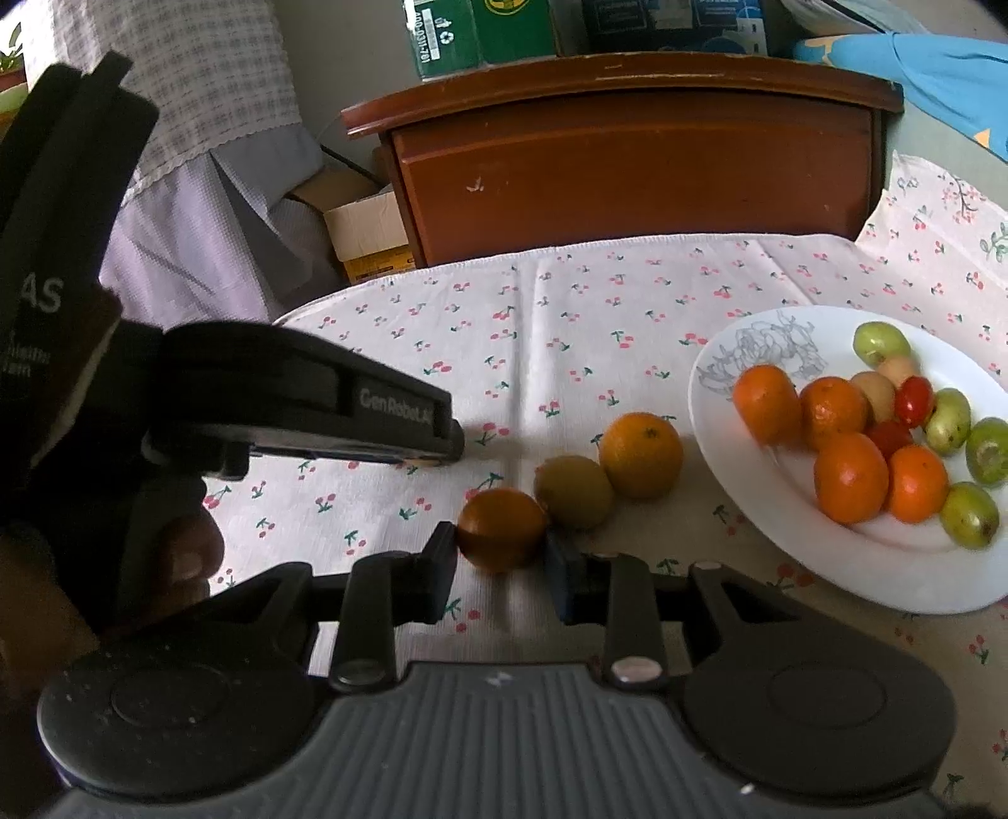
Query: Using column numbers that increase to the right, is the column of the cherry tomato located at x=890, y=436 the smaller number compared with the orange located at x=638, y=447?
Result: no
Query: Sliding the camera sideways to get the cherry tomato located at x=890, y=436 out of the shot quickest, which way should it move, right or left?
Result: left
